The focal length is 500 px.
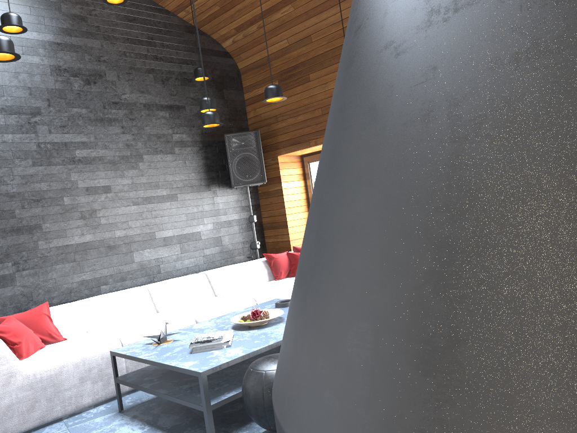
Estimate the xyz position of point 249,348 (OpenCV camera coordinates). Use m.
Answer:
(-0.24, 0.81, 3.04)

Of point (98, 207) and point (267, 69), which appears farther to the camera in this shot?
point (267, 69)

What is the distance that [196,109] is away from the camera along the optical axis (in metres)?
6.51

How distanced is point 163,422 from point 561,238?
323 cm

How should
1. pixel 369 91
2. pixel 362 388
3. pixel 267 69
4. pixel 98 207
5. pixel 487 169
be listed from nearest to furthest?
pixel 487 169
pixel 362 388
pixel 369 91
pixel 98 207
pixel 267 69

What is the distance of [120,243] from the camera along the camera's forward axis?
18.5 ft

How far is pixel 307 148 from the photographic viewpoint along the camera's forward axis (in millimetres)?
6368

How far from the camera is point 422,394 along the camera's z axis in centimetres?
47

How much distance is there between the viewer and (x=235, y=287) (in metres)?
5.43

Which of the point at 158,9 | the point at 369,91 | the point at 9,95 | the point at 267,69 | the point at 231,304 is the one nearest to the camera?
the point at 369,91

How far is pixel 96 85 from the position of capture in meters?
5.60

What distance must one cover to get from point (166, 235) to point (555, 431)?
5895 mm

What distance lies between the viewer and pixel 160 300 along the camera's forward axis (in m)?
4.83

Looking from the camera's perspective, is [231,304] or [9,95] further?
[9,95]

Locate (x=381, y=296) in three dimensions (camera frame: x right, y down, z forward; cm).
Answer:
(10, 9, 54)

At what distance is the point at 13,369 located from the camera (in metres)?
3.28

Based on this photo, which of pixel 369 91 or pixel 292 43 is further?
pixel 292 43

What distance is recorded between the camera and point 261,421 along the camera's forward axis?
8.31 feet

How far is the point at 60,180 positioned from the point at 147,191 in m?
0.99

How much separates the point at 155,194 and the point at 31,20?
87.3 inches

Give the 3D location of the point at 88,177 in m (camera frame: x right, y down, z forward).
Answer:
(-2.18, -0.41, 5.44)

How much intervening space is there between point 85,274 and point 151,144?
1722 mm

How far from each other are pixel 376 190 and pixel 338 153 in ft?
0.43
